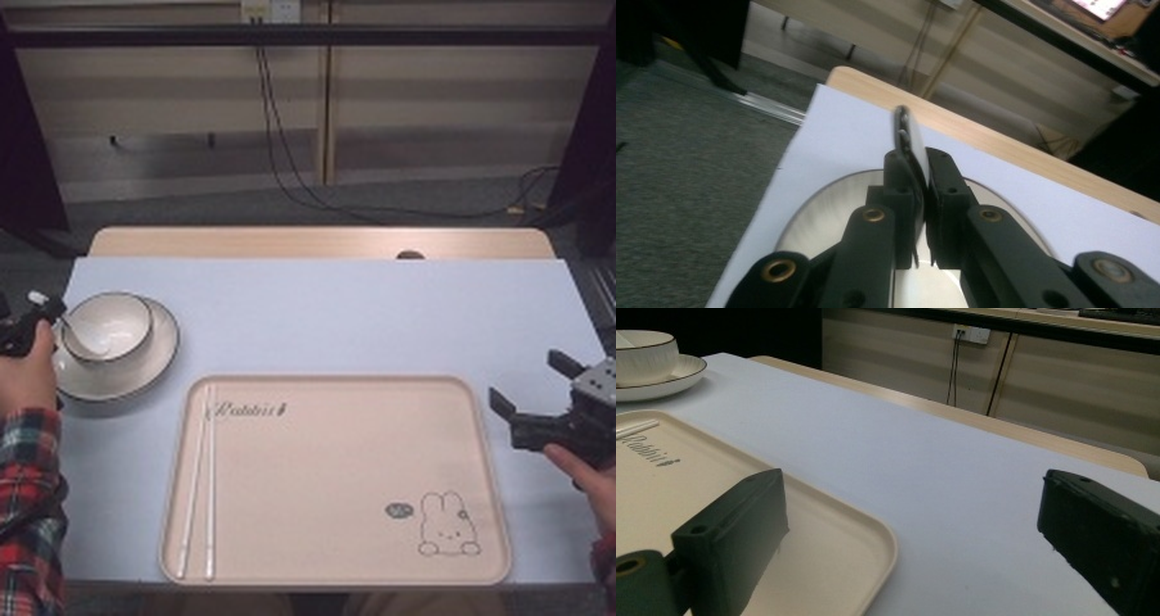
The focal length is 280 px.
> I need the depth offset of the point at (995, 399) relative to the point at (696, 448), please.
44.8 inches.
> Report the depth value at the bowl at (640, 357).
14.4 inches.
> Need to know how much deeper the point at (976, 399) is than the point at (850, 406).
41.2 inches.
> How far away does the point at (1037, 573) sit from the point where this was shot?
8.1 inches.
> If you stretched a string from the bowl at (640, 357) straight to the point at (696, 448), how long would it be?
7.2 inches.
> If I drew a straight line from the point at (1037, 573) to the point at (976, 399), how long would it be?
54.2 inches.
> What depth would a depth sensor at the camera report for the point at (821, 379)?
22.8 inches.
